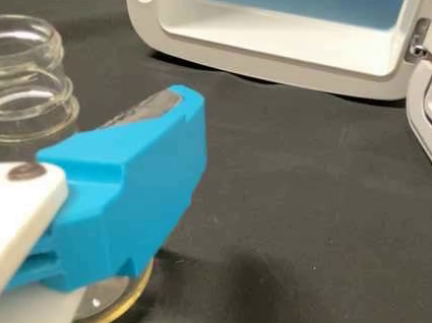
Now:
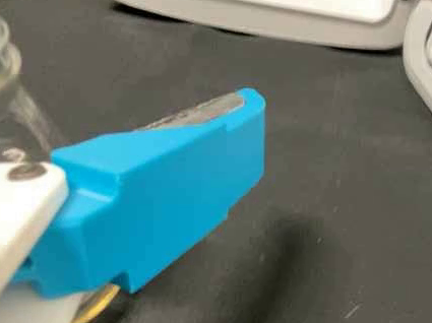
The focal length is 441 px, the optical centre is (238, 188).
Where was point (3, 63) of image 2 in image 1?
[66, 110]
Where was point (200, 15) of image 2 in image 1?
[227, 65]
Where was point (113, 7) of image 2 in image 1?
[152, 55]
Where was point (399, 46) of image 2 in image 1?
[403, 99]
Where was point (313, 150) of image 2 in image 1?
[317, 189]
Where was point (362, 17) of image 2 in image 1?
[370, 71]
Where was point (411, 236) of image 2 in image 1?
[398, 270]
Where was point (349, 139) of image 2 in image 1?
[350, 180]
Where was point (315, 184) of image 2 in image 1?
[316, 219]
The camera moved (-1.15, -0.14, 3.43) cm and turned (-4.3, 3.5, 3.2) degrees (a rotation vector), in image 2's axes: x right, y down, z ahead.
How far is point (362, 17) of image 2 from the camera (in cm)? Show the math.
In image 1: (370, 71)
Lens distortion: small
Without the rotation = (370, 71) rotated by (4.3, -3.5, -3.2) degrees = (336, 30)
Disparity in x = 336 - 362 = -26 px
Pixels from centre = 336 - 238 = 98 px
Depth = (focal length · move right - pixels from centre · move ahead) / disparity = (441 · (-1.15) - 98 · 3.43) / (-26) = (-507.15 - 336.14) / (-26) = -843.29 / (-26) = 32.4 cm
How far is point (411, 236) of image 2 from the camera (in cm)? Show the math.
In image 1: (398, 270)
Lens distortion: small
Without the rotation = (398, 270) rotated by (4.3, -3.5, -3.2) degrees = (370, 227)
Disparity in x = 370 - 411 = -41 px
Pixels from centre = 370 - 238 = 132 px
Depth = (focal length · move right - pixels from centre · move ahead) / disparity = (441 · (-1.15) - 132 · 3.43) / (-41) = (-507.15 - 452.76) / (-41) = -959.91 / (-41) = 23.4 cm
